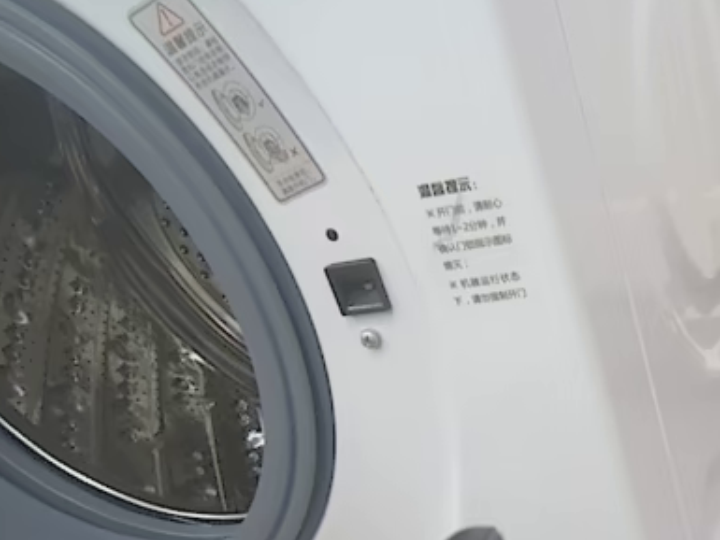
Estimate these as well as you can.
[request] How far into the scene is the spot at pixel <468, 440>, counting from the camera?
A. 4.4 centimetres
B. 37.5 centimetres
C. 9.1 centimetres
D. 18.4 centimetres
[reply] B
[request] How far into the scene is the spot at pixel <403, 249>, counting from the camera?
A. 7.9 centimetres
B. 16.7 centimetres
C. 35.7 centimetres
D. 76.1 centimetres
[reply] C
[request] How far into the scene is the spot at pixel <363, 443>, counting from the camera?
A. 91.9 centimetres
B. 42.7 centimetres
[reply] B
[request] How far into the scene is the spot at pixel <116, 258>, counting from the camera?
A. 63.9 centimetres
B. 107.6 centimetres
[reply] A
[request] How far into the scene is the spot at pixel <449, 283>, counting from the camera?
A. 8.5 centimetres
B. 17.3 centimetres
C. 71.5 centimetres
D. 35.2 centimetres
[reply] D
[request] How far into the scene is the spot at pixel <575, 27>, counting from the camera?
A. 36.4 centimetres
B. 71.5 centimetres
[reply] A
